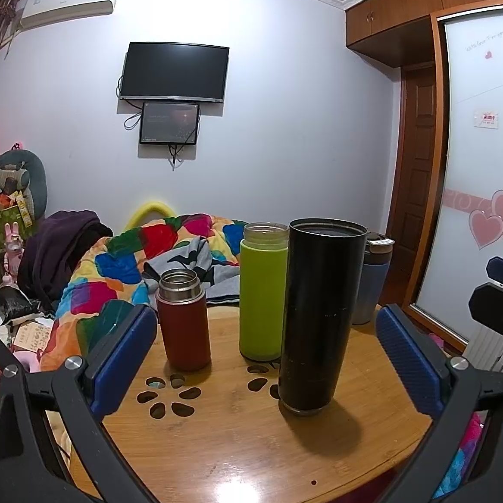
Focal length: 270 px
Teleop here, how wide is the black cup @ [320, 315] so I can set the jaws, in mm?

Somewhere near 57 mm.

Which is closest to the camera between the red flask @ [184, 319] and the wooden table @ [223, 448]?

The wooden table is nearer.

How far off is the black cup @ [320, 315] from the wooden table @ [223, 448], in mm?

168 mm or so.

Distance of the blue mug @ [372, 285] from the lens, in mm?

Looks like 392 mm.

